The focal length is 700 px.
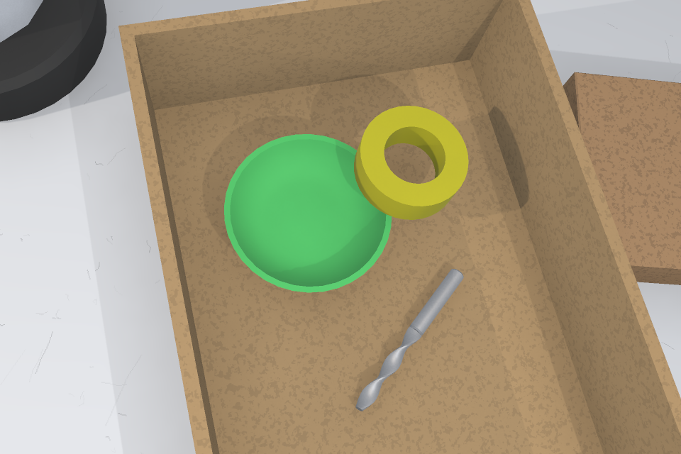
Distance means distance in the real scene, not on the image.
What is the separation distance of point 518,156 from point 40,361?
10.58 inches

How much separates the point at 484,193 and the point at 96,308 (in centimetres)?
21.6

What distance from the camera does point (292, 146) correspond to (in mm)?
373

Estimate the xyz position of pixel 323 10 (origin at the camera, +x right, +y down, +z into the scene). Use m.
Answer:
(-0.008, -0.104, 0.337)

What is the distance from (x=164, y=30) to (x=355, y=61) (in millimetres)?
113

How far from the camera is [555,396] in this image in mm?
364

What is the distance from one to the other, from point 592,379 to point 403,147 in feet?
0.521

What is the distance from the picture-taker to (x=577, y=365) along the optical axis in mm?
367

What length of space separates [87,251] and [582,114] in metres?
0.275

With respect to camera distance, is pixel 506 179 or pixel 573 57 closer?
pixel 506 179

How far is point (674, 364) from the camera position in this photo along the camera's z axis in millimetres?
381

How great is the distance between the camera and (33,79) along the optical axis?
353mm

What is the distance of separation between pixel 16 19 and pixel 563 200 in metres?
0.286

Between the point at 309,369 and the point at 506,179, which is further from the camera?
the point at 506,179

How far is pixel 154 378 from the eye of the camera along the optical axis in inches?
13.59

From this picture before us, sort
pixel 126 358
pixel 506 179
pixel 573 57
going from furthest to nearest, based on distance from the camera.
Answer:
pixel 573 57 > pixel 506 179 > pixel 126 358

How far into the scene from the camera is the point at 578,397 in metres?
0.366

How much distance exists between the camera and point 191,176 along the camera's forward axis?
377 mm

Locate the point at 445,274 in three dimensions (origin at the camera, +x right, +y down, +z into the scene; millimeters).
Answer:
(56, 26, 378)

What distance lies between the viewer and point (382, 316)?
0.366 m

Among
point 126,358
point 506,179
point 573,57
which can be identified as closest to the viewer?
point 126,358

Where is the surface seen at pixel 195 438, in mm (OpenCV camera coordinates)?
(-55, 81, 268)
